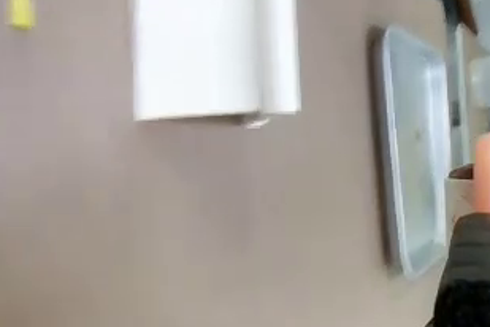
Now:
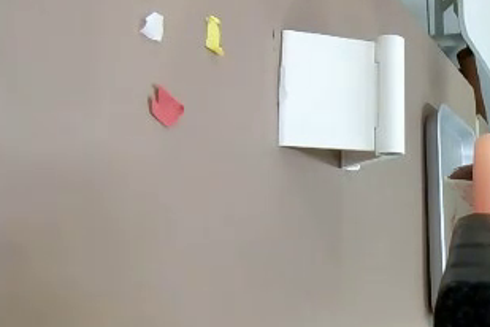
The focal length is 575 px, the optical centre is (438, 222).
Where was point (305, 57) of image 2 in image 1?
[164, 5]
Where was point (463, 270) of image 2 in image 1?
on the gripper
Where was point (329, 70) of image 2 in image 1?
[195, 17]
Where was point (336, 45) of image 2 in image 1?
out of view
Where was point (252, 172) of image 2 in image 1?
[99, 163]
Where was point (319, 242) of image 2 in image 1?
[213, 223]
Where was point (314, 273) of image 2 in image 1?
[209, 262]
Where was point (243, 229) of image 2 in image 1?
[92, 236]
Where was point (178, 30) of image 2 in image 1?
out of view
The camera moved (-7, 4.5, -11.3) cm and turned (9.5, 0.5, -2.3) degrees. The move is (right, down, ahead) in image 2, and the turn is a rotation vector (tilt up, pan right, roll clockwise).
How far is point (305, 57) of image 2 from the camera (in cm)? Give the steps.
Match in image 1: (164, 5)
Lens distortion: too large to triangulate
Depth ≈ 47.5 cm
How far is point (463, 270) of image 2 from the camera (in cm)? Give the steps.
Match in image 1: it moves with the camera, so can't triangulate
Depth ≈ 10.9 cm
